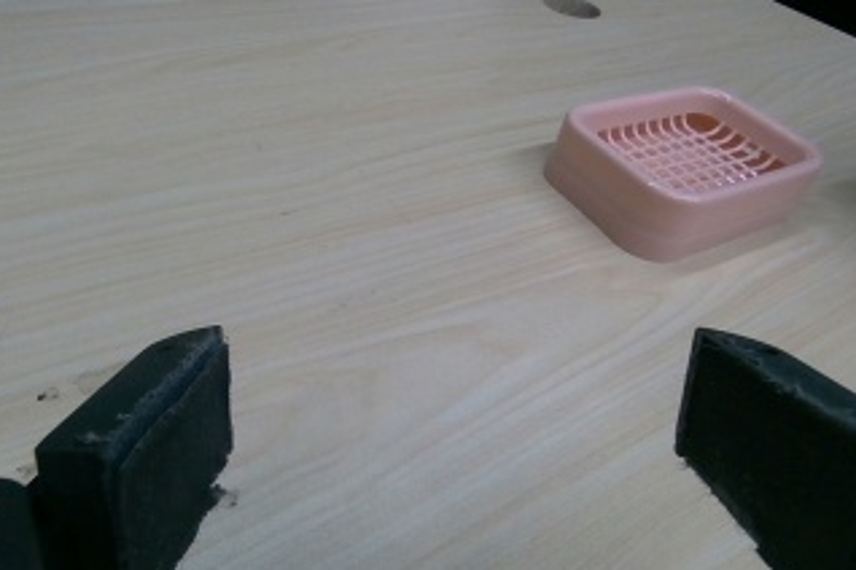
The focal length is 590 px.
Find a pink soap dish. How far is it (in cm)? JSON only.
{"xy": [674, 165], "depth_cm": 29.7}
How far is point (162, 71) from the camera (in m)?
0.32
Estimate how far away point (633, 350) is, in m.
0.23
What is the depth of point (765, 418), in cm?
7.9
